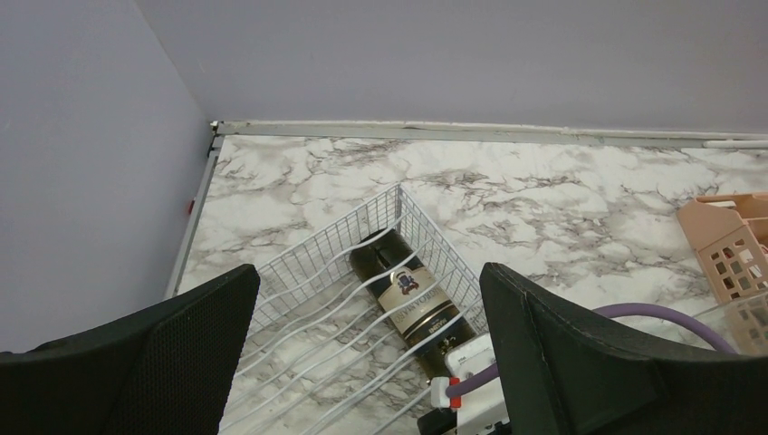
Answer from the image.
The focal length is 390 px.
[request] Would you say the bottle is left or right of the gripper?
[reply] right
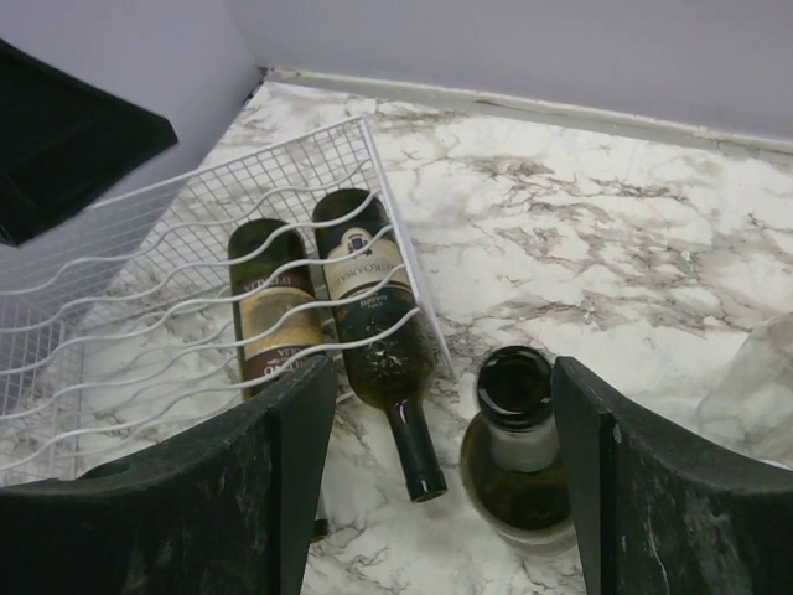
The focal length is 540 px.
[request] Would you say the wine bottle at (387,365) is left or right of the gripper?
[reply] left
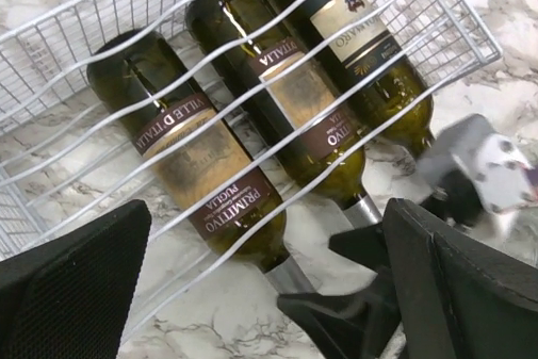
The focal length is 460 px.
[request] Would you say the wine bottle at (144,67) is left or right of the gripper?
[reply] left
